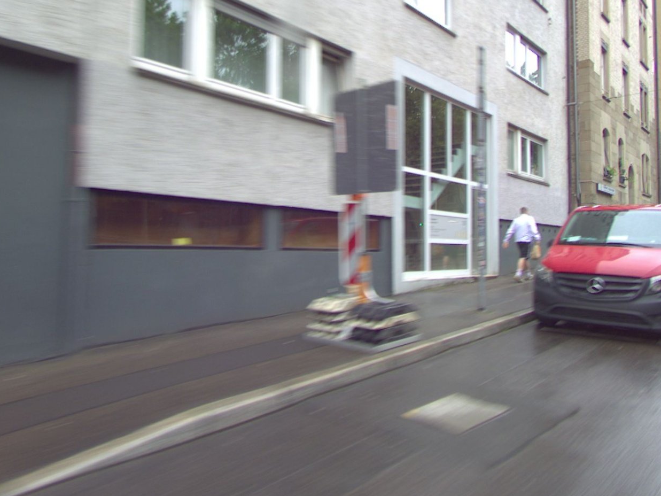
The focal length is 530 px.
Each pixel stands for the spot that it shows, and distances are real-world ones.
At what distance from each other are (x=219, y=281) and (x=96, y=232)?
1735 mm

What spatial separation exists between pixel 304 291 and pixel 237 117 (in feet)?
9.42

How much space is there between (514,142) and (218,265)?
11.4 metres

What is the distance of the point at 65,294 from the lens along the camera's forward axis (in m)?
5.43

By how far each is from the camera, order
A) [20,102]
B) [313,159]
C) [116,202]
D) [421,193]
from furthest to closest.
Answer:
1. [421,193]
2. [313,159]
3. [116,202]
4. [20,102]

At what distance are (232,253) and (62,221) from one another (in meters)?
2.51

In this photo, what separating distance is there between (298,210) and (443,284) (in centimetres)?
480

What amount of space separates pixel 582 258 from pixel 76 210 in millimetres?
6641

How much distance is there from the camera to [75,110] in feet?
18.0

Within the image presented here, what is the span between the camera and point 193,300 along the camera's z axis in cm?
685

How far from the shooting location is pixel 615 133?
23.8 m

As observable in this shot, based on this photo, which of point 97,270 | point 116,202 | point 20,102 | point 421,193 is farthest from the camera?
point 421,193

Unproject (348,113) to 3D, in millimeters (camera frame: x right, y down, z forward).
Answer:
(207, -1607, 6557)

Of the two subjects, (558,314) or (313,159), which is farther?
(313,159)

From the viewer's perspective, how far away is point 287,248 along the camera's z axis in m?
8.26

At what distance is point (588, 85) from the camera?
2157 centimetres

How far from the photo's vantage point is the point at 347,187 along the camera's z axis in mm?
6613

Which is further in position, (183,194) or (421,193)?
(421,193)

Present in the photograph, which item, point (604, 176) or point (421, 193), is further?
point (604, 176)

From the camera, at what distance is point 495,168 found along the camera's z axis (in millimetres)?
14201

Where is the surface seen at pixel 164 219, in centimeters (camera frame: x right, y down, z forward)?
(-226, -36, 701)

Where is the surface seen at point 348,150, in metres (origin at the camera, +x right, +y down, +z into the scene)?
(0.20, -1.16, 6.59)

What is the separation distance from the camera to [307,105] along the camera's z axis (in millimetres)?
8680
